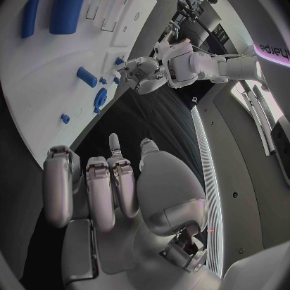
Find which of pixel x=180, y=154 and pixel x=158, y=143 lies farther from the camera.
Given pixel x=180, y=154 and pixel x=158, y=143, the farther one from the lens is pixel x=180, y=154.
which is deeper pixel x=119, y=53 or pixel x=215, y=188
Between pixel x=119, y=53 and pixel x=215, y=188, the greater distance from the camera belongs to pixel x=215, y=188.
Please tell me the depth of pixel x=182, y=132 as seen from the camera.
The camera is separated from pixel x=182, y=132 by 154.8 centimeters.
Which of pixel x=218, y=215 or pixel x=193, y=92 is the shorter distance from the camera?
In the depth comparison of pixel x=218, y=215 and pixel x=193, y=92, the closer one is pixel x=218, y=215.
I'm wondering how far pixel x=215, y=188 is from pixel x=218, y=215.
The real-world distance between pixel x=218, y=215 and pixel x=215, y=188 is approximately 33.0 centimeters.
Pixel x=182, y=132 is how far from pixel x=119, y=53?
Taking depth into account, pixel x=119, y=53 and pixel x=182, y=132 are 150.7 centimeters apart.
